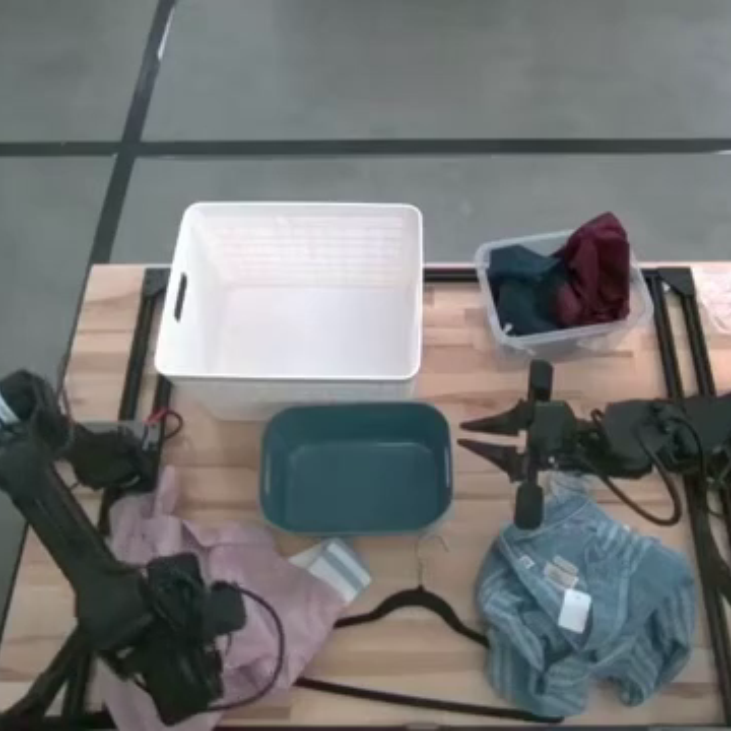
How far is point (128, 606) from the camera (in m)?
0.64
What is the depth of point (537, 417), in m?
0.68
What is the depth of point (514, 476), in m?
0.73
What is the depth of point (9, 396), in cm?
66.5
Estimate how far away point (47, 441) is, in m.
0.66
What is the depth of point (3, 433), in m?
0.67
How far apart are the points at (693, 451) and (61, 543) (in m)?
0.65
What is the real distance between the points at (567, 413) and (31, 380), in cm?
57.0
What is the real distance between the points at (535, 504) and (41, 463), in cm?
50.0
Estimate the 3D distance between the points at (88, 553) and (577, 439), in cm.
52.0
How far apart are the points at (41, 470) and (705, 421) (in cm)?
68.5
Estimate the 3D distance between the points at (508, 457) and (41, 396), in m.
0.50
